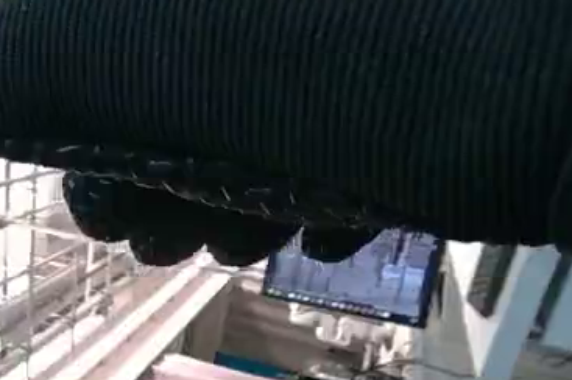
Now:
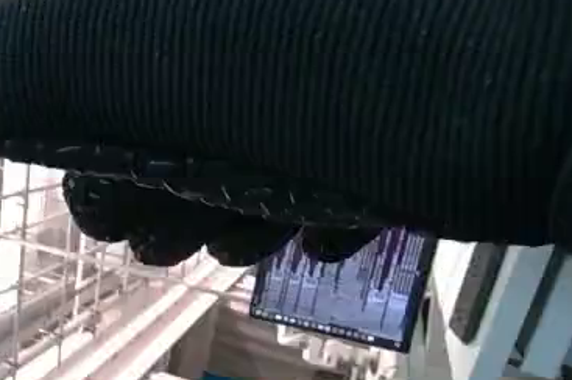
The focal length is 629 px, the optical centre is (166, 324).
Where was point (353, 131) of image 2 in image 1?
on the gripper
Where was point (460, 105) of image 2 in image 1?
on the gripper
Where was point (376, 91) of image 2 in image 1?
on the gripper
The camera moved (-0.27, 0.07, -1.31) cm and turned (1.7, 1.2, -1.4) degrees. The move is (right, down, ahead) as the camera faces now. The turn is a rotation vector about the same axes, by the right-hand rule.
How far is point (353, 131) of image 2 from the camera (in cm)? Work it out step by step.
Match in image 1: it moves with the camera, so can't triangulate
Depth ≈ 6.0 cm
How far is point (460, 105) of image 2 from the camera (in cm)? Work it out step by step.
Match in image 1: it moves with the camera, so can't triangulate
Depth ≈ 5.6 cm
